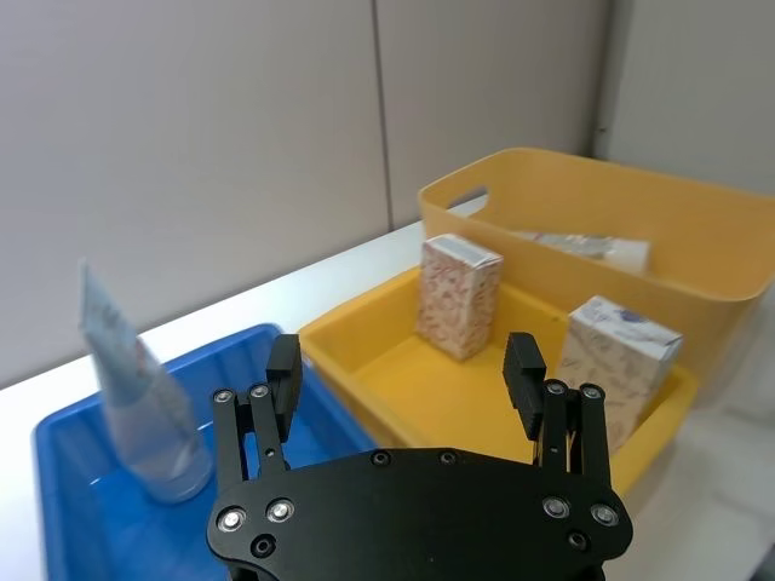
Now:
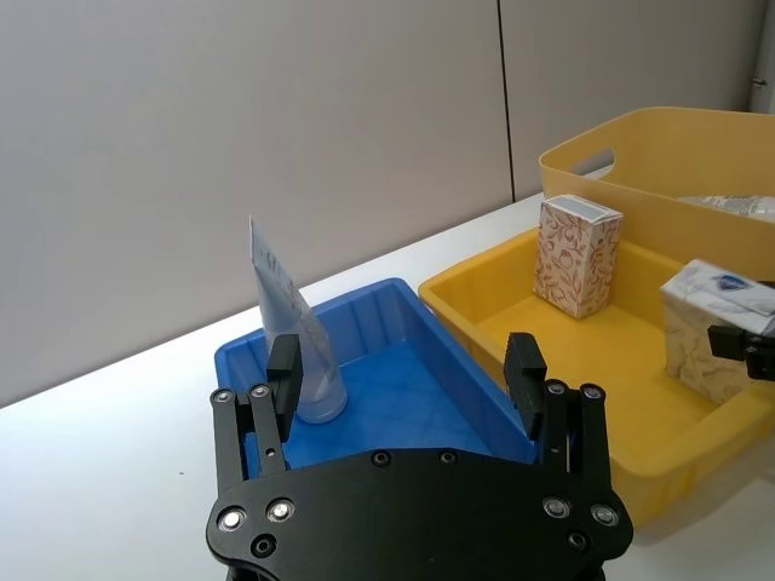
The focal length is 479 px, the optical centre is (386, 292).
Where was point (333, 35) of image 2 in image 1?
[194, 45]
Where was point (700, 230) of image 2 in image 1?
[573, 277]
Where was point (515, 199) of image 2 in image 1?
[391, 228]
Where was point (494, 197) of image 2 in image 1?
[369, 227]
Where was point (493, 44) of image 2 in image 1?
[371, 72]
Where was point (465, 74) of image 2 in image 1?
[342, 100]
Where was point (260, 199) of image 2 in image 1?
[103, 227]
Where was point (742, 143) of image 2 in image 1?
[597, 189]
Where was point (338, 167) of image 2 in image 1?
[201, 193]
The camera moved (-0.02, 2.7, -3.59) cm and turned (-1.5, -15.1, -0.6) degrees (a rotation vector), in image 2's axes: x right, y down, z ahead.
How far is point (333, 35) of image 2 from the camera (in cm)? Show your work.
Same point in image 1: (194, 45)
Lens distortion: small
Corrected for the turn = (194, 45) rotated by (1.5, 15.1, 0.6) degrees = (330, 44)
Parallax in y = 44 − 35 = 9 px, too small to triangulate
Depth by eye ≈ 46.3 cm
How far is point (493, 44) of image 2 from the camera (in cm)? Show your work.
Same point in image 1: (371, 72)
Lens distortion: small
Corrected for the turn = (371, 72) rotated by (1.5, 15.1, 0.6) degrees = (502, 51)
Parallax in x = 502 − 493 = 9 px, too small to triangulate
Depth by eye ≈ 55.7 cm
